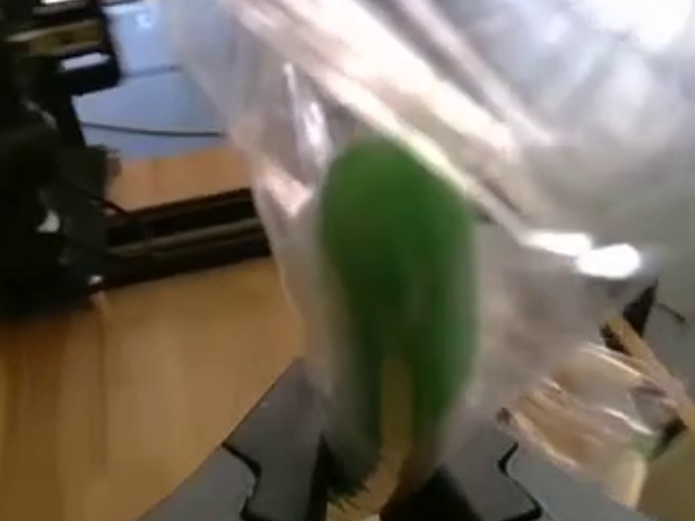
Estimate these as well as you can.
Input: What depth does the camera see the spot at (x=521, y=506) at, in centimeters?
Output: 6.4 centimeters
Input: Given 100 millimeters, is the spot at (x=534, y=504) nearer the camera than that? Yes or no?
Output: Yes
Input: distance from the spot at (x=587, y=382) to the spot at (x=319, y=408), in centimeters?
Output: 30.8 centimeters
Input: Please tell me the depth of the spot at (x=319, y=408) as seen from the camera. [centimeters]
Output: 8.4 centimeters
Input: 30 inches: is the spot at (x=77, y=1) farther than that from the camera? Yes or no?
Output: No
